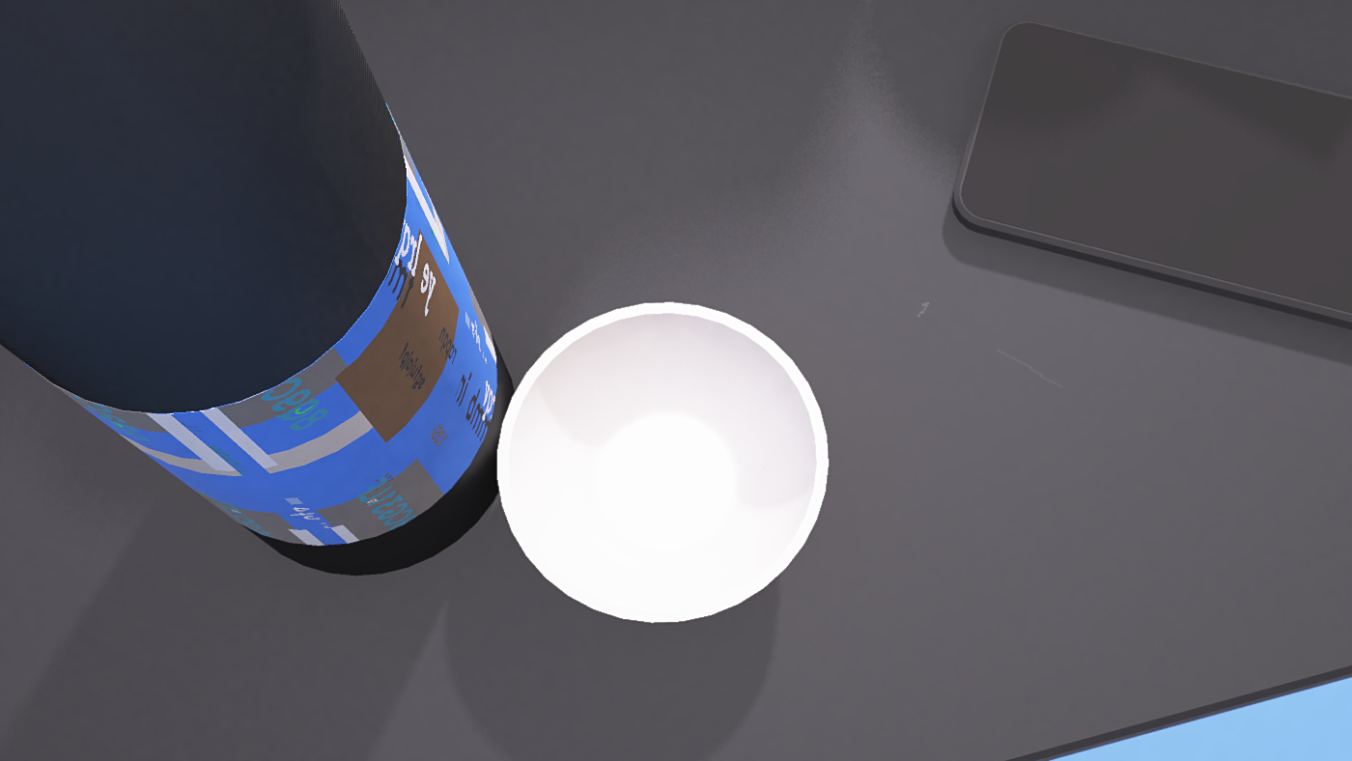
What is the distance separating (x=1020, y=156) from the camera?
472 mm

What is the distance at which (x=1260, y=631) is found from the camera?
0.43 meters

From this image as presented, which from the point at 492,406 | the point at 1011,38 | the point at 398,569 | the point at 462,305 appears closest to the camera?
the point at 462,305

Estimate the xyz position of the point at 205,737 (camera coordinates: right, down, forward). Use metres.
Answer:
(-0.130, 0.098, 0.437)

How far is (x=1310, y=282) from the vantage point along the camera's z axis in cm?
45.5

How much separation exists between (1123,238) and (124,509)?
30.1cm

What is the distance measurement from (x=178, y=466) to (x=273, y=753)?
121 mm

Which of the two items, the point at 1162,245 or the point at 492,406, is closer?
the point at 492,406

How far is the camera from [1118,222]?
1.522ft

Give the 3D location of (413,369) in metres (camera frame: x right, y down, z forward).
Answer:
(-0.057, -0.002, 0.346)

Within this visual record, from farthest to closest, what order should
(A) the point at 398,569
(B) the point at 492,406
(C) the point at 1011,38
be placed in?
(C) the point at 1011,38, (A) the point at 398,569, (B) the point at 492,406

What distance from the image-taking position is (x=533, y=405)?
1.447ft

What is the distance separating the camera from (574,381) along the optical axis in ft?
1.47

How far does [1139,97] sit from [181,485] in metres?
0.31

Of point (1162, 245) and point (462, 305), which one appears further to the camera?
point (1162, 245)

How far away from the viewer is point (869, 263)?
0.47 m

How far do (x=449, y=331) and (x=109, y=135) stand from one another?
144 mm

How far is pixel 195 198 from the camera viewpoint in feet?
0.78

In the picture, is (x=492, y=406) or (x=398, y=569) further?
(x=398, y=569)

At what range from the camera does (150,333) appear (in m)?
0.27

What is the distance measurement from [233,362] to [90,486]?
0.657 feet

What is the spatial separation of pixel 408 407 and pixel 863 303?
0.538ft

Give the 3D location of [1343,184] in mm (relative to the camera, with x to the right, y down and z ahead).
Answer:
(195, -57, 464)
